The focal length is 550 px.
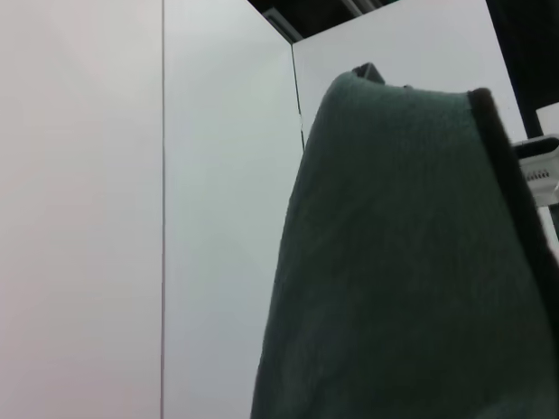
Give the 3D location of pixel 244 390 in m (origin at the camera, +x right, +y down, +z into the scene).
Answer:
(-0.048, 0.247, 0.750)

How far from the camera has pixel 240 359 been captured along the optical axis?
767 mm

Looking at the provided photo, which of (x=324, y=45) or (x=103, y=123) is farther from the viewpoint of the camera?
(x=324, y=45)

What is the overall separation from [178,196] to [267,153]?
0.316 metres

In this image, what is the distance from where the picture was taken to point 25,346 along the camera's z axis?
0.490m

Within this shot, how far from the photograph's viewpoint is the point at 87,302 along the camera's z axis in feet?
1.849

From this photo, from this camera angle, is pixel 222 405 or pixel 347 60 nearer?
pixel 222 405

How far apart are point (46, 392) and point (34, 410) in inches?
0.77

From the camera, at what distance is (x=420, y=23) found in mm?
1194

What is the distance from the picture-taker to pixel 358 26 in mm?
1259

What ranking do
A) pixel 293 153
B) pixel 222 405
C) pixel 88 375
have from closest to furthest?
pixel 88 375 < pixel 222 405 < pixel 293 153

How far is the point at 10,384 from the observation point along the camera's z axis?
466mm

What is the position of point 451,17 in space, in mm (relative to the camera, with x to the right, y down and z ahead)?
(357, -401, 1166)

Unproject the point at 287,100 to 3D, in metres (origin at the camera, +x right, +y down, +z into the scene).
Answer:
(0.017, -0.235, 1.189)

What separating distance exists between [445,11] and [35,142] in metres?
0.923

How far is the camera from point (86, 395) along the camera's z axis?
52.8 cm

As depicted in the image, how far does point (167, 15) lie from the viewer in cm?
85.8

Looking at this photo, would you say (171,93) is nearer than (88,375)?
No

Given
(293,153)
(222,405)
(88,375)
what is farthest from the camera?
(293,153)

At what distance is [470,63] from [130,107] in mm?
712

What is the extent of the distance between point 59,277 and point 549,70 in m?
4.092

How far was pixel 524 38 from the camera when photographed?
408.0 cm

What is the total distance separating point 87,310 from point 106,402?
0.305 ft
